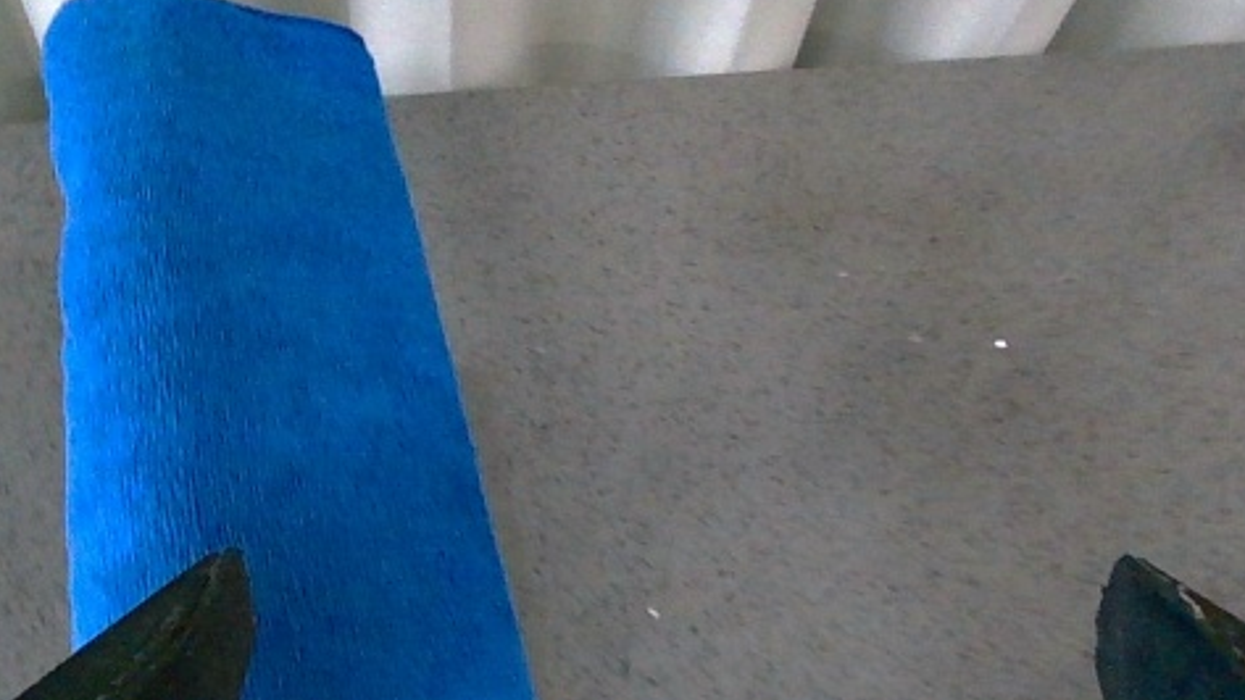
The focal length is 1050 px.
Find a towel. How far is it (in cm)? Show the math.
Location: (259, 372)
Edge pixels: (73, 552), (473, 460)
Size in the image = √((473 − 73)² + (552 − 460)²) = 410 px
Real size ≈ 10.3 cm
Distance from the camera = focal length × real size ÷ size in the image = 1050 × 10.3 ÷ 410 = 26.4 cm
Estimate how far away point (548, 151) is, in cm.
54.2
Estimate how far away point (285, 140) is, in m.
0.326
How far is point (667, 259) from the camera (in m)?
0.505
